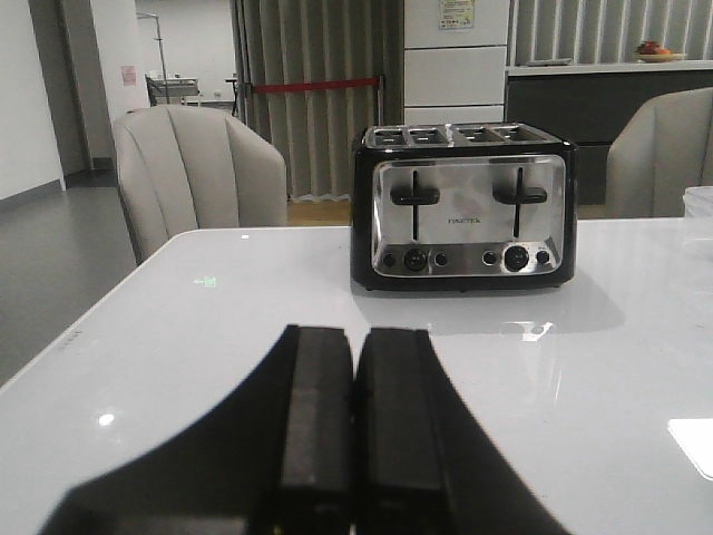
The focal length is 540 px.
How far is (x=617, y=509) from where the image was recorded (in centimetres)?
33.2

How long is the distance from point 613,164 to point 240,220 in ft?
3.930

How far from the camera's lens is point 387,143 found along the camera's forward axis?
2.163 ft

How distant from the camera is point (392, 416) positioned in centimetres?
8.4

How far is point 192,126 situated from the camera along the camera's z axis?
1.580 m

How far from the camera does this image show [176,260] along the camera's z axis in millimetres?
795

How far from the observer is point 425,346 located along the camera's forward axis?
0.107 metres

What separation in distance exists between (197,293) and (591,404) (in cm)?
45.3

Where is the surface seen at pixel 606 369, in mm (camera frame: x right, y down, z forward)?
(217, 110, 479)

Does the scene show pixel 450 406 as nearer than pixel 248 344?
Yes

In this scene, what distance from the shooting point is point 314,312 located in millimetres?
608

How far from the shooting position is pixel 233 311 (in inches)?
24.35

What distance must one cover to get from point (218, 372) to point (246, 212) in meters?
1.203

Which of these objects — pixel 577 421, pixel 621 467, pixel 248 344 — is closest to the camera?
pixel 621 467

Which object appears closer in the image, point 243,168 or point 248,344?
point 248,344

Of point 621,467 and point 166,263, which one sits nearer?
point 621,467

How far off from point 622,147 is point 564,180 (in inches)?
51.81

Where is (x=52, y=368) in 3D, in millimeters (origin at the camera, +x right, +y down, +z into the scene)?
(-285, 117, 515)

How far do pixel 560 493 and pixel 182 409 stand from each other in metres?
0.287

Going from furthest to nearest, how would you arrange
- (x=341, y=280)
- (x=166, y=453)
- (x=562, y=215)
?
1. (x=341, y=280)
2. (x=562, y=215)
3. (x=166, y=453)

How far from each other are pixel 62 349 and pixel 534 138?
560mm

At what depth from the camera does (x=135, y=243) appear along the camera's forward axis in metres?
1.451

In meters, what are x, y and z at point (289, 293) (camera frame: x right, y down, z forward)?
(-0.083, 0.062, 0.661)
